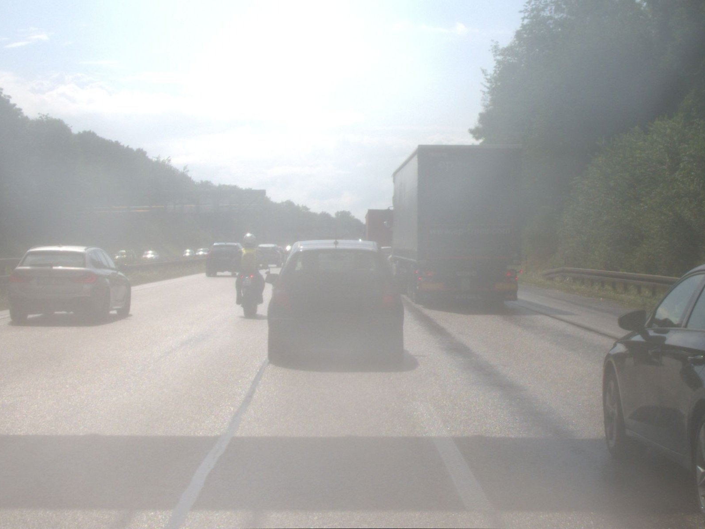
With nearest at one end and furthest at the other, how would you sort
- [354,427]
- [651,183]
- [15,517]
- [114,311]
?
[15,517]
[354,427]
[114,311]
[651,183]

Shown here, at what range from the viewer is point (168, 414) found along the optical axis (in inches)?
538

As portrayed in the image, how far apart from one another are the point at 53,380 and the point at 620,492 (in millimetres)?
8784

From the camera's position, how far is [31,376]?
17163 mm

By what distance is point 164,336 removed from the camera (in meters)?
24.9

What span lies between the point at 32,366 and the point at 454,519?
1096 centimetres

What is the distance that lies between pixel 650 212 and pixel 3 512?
163ft

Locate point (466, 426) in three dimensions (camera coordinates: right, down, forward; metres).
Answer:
(0.97, 1.36, 12.77)

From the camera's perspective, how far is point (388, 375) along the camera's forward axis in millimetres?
17668

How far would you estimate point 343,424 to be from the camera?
1292 cm

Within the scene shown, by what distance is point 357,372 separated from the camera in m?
18.4

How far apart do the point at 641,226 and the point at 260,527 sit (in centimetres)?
5002

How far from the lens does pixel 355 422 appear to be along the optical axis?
12647mm

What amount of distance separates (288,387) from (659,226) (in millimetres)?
40456

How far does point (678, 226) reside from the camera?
5116 centimetres

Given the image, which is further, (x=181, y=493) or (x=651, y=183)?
(x=651, y=183)

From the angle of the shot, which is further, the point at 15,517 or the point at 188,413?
the point at 188,413

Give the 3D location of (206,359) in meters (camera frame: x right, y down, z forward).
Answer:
(-1.90, 1.23, 19.75)

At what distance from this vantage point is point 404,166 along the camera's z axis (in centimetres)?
3673

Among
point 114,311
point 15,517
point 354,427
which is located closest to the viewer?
point 15,517

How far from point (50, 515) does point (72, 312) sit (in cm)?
2008

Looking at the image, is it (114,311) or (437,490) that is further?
(114,311)

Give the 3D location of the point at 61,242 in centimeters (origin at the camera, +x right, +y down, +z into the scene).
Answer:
(-538, -40, 2799)
